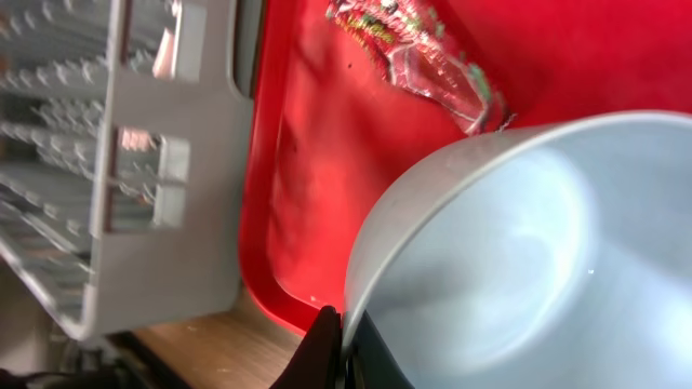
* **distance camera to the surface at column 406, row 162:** 0.19 meters.
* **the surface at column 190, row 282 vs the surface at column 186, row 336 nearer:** The surface at column 190, row 282.
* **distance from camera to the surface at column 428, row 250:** 0.12 meters.
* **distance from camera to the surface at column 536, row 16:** 0.16 meters.
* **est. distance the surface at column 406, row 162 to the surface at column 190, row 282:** 0.17 meters.
